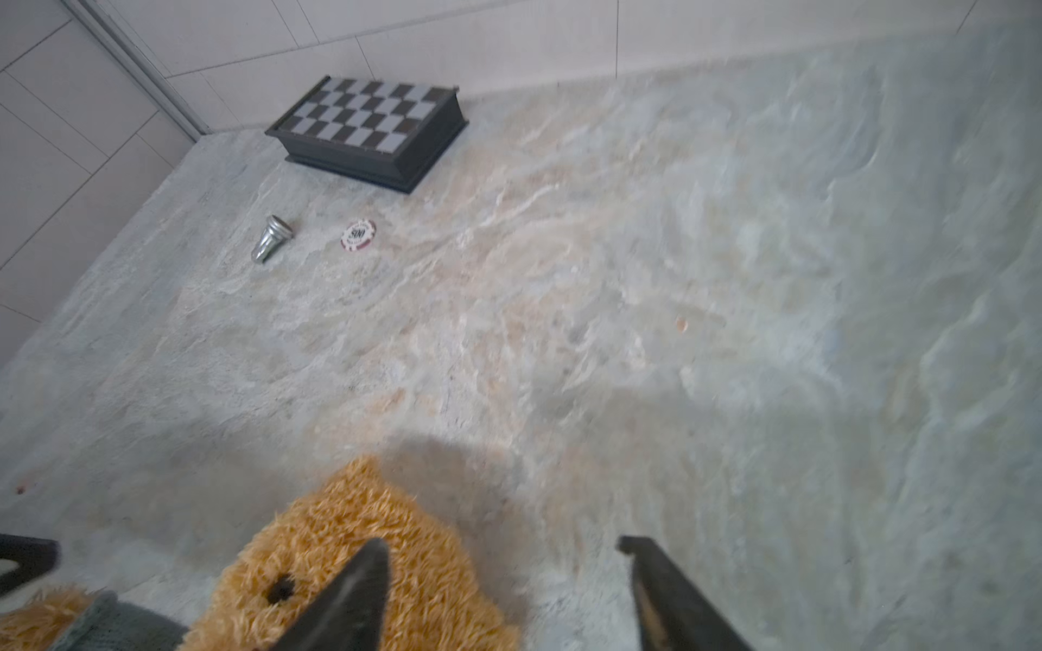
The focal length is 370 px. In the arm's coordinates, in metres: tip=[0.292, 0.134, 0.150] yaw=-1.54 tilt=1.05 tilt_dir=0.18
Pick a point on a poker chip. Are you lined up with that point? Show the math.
Poker chip: pixel (356, 238)
Spot straight below the gripper: (559, 581)
Gap right in the image: about -0.189 m
Gap up in the image: about 0.300 m
Image right, in the arm's axes = (cos(yaw), sin(yaw)) = (cos(-1.54), sin(-1.54)) = (0.031, -1.000)
Image up, in the arm's axes = (-sin(yaw), cos(yaw)) = (1.000, 0.031)
Move = gap right * image right + gap up * image up = -0.189 * (0.031, -1.000) + 0.300 * (1.000, 0.031) = (0.294, 0.198) m
New position = tip + move = (0.292, 0.134) + (0.294, 0.198) = (0.586, 0.332) m
Distance to move = sqrt(0.294^2 + 0.198^2) = 0.354 m
Lined up (within 0.02 m)? 0.354 >= 0.02, so no
